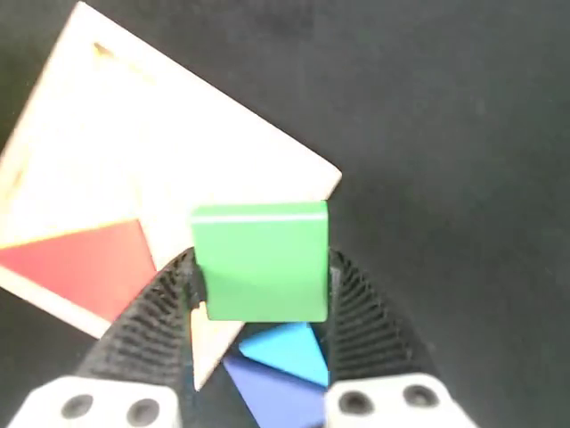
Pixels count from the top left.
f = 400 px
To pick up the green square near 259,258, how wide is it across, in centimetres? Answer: 3.8 centimetres.
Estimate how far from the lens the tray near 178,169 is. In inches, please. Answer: 6.8 inches.
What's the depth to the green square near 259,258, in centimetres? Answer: 11.7 centimetres.
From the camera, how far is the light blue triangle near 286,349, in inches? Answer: 7.3 inches.
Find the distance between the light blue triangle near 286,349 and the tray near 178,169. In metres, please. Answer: 0.094 metres.
